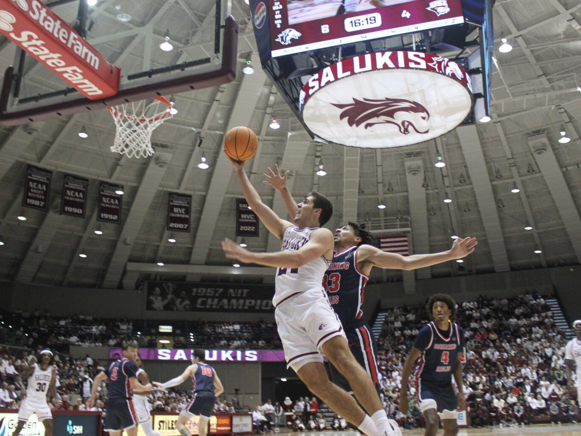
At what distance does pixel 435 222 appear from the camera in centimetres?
3345

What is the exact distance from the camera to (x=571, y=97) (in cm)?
2194

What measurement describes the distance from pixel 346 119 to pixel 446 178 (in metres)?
17.6

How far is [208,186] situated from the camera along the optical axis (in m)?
29.5

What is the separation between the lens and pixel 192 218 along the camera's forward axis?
32431 mm

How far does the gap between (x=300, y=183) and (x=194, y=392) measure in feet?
66.6

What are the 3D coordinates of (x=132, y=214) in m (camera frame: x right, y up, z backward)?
(-7.90, 0.16, -29.33)

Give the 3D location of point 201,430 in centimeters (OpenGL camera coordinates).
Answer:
(-153, -365, -1017)

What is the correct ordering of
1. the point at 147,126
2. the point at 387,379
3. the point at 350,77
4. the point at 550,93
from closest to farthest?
the point at 350,77 < the point at 147,126 < the point at 550,93 < the point at 387,379

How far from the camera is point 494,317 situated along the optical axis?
33.2 m

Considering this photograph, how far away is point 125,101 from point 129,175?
68.1 ft

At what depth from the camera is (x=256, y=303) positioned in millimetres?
38062

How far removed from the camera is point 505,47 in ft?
62.6

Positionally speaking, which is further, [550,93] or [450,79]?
[550,93]

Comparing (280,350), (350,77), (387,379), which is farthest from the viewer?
(280,350)

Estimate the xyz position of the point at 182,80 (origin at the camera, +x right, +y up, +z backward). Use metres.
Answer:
(-1.50, 1.90, -8.10)

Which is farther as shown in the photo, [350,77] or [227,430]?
[227,430]

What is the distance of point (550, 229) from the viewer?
32.7 meters

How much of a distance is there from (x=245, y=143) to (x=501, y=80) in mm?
19714

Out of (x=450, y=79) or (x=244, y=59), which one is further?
(x=244, y=59)

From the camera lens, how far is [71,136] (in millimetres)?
25497

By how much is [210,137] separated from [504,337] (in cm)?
1840

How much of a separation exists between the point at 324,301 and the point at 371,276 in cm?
3487
